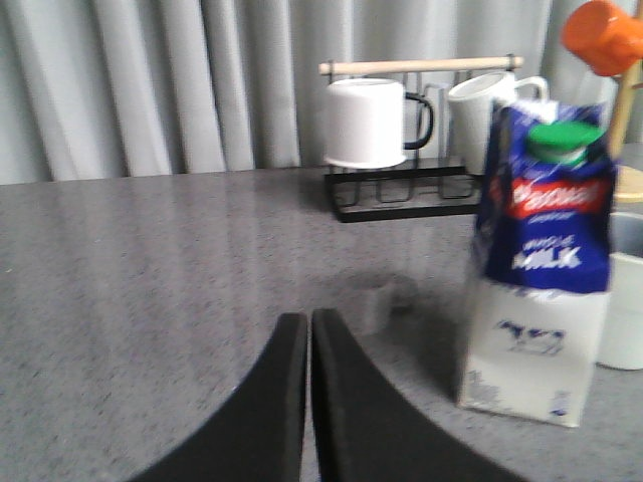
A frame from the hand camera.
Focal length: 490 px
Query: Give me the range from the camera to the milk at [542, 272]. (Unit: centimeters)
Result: 27.5 cm.
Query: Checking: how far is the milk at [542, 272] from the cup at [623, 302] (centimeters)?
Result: 12.3 cm.
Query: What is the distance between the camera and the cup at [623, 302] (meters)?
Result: 0.352 m.
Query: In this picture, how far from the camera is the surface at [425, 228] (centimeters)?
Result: 57.4 cm.
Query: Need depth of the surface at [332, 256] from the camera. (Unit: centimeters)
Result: 51.7 cm.
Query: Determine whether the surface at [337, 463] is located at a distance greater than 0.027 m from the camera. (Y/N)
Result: Y.
